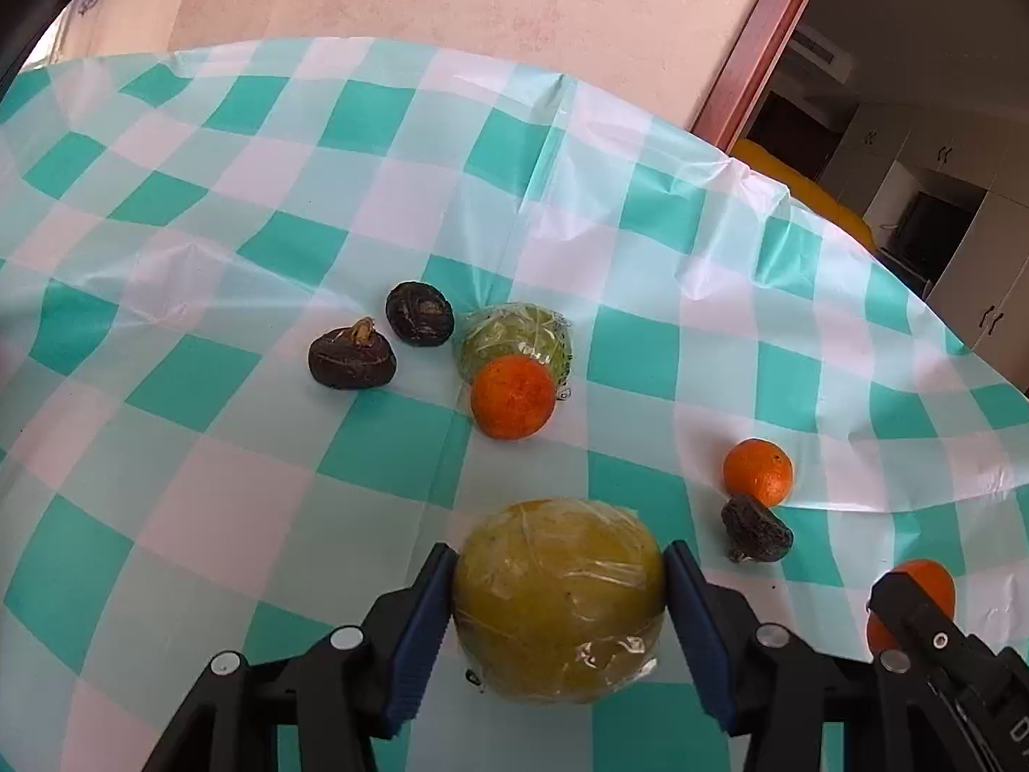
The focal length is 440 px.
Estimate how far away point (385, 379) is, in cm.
19.3
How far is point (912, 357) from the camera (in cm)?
29.6
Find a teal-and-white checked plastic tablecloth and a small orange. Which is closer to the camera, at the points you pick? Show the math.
Teal-and-white checked plastic tablecloth: pixel (206, 488), depth ≈ 12.7 cm
Small orange: pixel (511, 397), depth ≈ 18.5 cm
Depths: 12.7 < 18.5
Answer: teal-and-white checked plastic tablecloth
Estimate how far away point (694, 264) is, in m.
0.288
